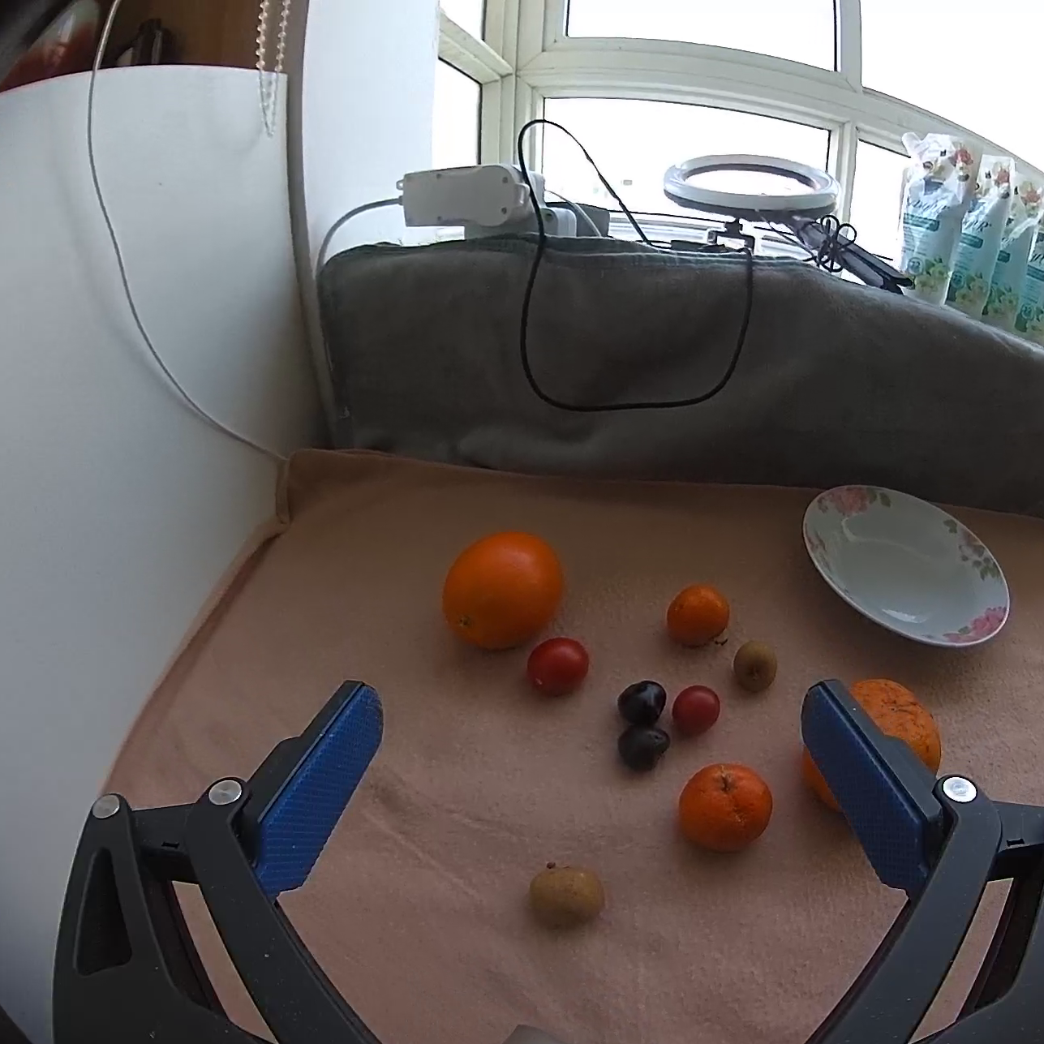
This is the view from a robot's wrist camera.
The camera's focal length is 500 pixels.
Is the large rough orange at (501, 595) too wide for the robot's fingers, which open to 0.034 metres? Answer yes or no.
yes
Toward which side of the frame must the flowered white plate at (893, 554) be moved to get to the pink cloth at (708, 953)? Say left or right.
left
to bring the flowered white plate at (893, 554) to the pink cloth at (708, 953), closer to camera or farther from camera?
closer
